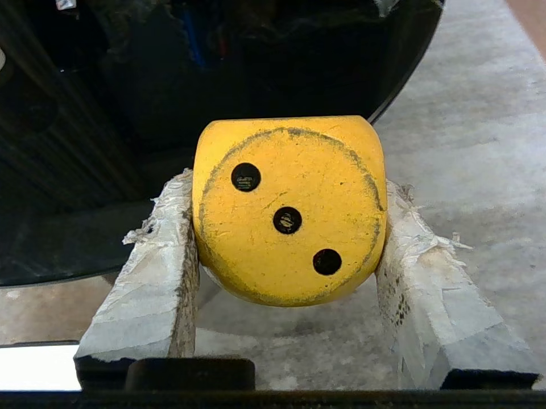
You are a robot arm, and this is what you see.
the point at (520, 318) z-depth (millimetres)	659
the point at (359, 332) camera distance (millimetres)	659
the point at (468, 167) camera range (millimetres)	790
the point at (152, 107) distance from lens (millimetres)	373
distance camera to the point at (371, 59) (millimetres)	383
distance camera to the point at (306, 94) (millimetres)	370
